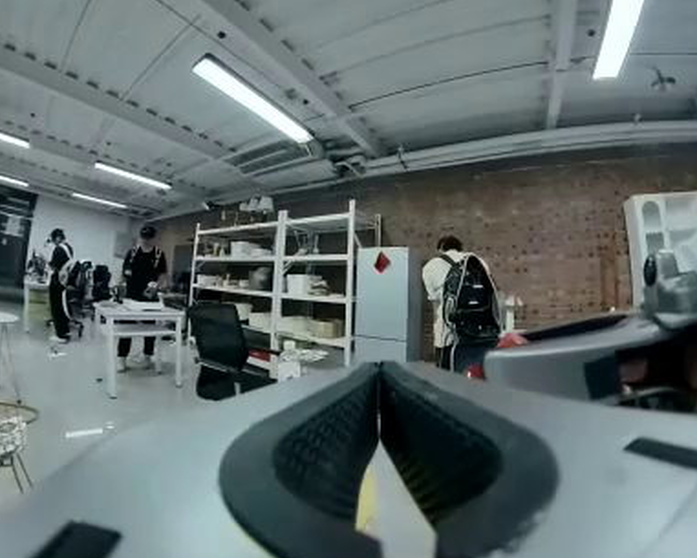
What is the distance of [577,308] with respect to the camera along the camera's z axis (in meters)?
2.15

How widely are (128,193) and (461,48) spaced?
602.4 centimetres

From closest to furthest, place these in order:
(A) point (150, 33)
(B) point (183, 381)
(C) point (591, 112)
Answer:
(A) point (150, 33) < (C) point (591, 112) < (B) point (183, 381)

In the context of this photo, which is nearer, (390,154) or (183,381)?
(183,381)

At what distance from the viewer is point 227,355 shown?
192.0 cm

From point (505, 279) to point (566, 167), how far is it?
1319 mm

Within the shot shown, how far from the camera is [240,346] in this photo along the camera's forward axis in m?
2.06

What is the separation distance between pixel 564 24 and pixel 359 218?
2429mm

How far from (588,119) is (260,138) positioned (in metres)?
3.81

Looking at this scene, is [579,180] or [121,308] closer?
[579,180]

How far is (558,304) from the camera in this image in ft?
7.37

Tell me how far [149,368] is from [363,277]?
2.80 m

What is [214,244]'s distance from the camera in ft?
13.64

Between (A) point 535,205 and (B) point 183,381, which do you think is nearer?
(A) point 535,205

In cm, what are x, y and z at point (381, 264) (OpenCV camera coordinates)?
(30.2, -13.1, 252.3)

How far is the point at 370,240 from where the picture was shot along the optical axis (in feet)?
10.70

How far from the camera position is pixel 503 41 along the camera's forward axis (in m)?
1.33

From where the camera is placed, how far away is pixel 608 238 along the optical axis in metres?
1.96

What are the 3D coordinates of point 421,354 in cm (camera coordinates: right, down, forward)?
(76.6, 81.5, 289.2)

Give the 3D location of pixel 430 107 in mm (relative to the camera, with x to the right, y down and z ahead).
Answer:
(792, -1647, 2251)

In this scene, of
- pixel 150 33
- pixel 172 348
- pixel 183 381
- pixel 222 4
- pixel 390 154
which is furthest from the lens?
pixel 172 348

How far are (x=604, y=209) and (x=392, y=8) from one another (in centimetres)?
258.7

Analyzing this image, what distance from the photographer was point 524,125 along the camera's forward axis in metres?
2.32
